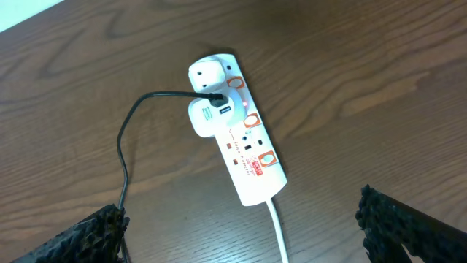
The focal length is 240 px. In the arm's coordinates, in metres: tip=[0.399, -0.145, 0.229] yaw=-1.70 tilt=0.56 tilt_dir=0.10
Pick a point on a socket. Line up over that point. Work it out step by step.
Socket: pixel (241, 146)
Where the gripper would land: (255, 177)
Error right in the image ≈ -0.018 m
Error up in the image ≈ 0.039 m
Image right, in the arm's axes = (cos(yaw), sin(yaw)) = (cos(-1.70), sin(-1.70)) = (-0.129, -0.992)
Image up, in the arm's axes = (-sin(yaw), cos(yaw)) = (0.992, -0.129)
Move = error right × image right + error up × image up = -0.018 × (-0.129, -0.992) + 0.039 × (0.992, -0.129) = (0.041, 0.013) m
New position = tip + move = (0.399, -0.145) + (0.041, 0.013) = (0.440, -0.132) m
Length of the move = √(0.041² + 0.013²) = 0.043 m
Lined up before moving (within 0.02 m)? 0.043 ≥ 0.02, so no
